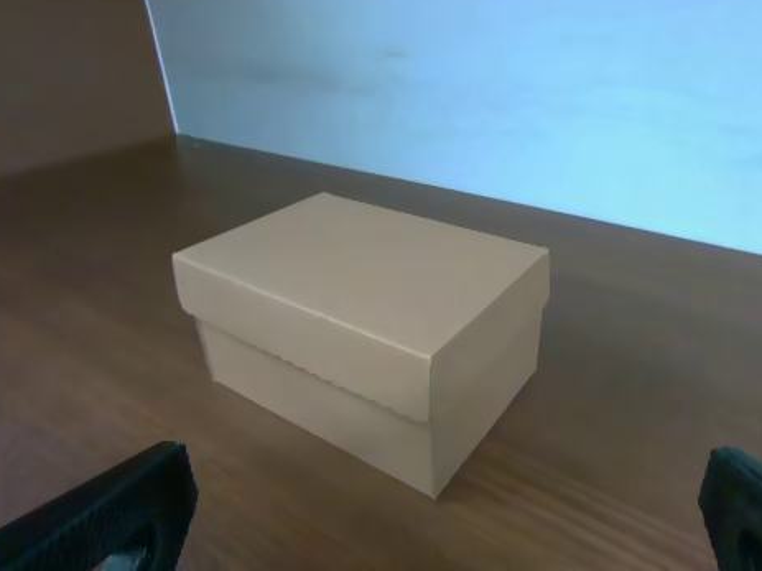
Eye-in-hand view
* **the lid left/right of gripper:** left
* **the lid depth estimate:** 29.8 centimeters
